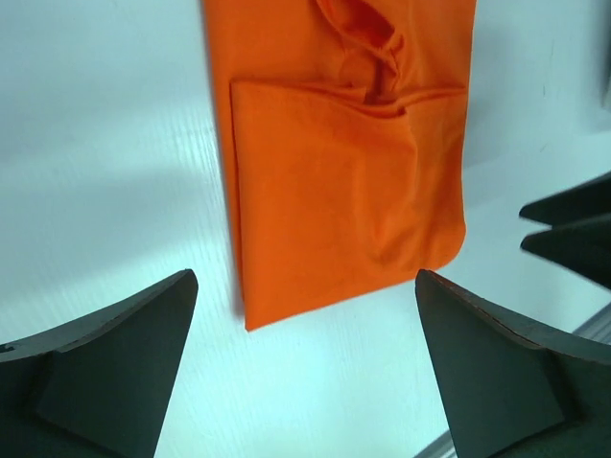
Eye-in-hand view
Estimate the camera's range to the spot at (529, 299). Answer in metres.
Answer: 0.520
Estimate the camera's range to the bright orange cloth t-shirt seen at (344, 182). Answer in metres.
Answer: 0.289
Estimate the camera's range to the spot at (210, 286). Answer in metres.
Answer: 0.265
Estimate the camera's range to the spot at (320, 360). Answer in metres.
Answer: 0.338
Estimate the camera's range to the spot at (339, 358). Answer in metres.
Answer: 0.349
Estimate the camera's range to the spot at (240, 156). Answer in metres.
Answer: 0.247
